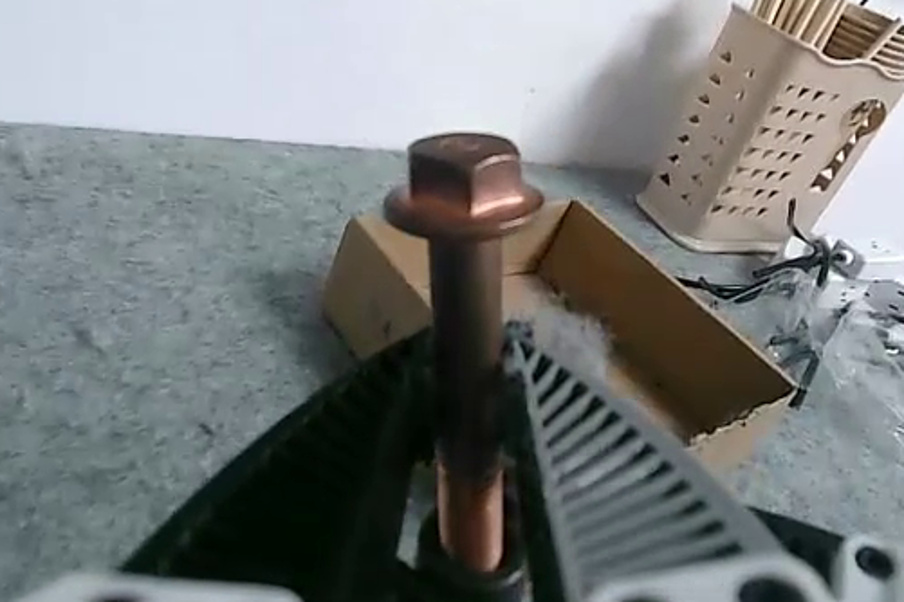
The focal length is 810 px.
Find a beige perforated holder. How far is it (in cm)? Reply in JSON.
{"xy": [791, 109], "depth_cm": 56.5}
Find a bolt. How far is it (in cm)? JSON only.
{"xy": [462, 298], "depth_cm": 10.5}
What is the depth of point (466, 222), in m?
0.099
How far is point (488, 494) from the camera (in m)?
0.118
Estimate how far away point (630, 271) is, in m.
0.420
